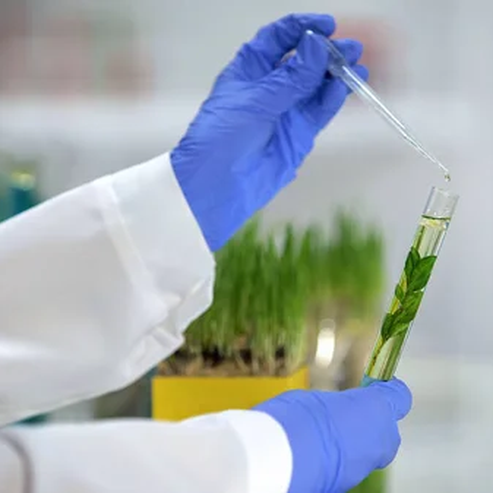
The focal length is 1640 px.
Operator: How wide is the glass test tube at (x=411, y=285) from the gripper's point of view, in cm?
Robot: 1.6 cm
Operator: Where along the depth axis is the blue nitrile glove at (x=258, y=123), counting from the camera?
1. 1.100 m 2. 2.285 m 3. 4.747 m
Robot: 1. 1.100 m
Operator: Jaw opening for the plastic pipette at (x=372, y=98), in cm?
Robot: 0.8 cm
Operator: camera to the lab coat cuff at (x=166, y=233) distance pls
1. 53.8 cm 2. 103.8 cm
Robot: 2. 103.8 cm
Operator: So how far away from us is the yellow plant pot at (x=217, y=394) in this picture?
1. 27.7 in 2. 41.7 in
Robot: 2. 41.7 in
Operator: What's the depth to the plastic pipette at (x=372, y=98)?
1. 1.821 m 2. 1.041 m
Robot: 2. 1.041 m
